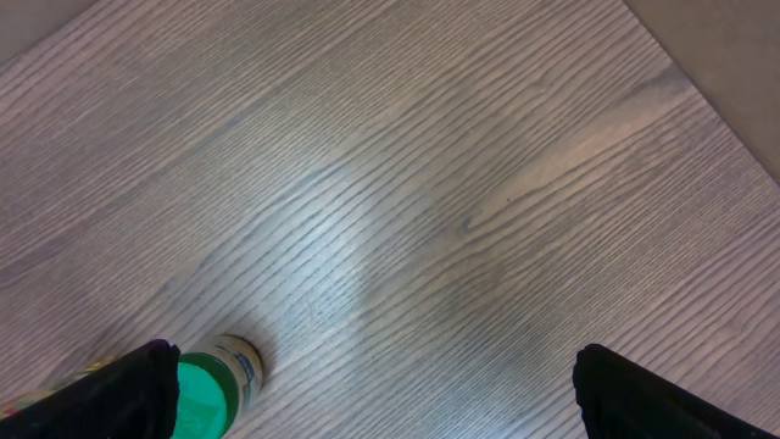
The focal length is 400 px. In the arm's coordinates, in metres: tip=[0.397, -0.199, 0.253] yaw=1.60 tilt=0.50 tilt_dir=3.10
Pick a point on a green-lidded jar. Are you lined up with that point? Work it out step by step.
Green-lidded jar: pixel (210, 384)
Where the gripper would land: (376, 277)
Error right in the image ≈ -0.112 m
Error up in the image ≈ -0.066 m
Image right, in the arm's axes = (cos(yaw), sin(yaw)) = (cos(1.60), sin(1.60)) = (-0.029, 1.000)
Image up, in the arm's axes = (-sin(yaw), cos(yaw)) = (-1.000, -0.029)
Move = error right × image right + error up × image up = -0.112 × (-0.029, 1.000) + (-0.066) × (-1.000, -0.029) = (0.069, -0.110) m
New position = tip + move = (0.397, -0.199) + (0.069, -0.110) = (0.466, -0.309) m
Distance to move = √(0.069² + (-0.110)²) = 0.130 m
Lined up (within 0.02 m)? 0.130 ≥ 0.02, so no
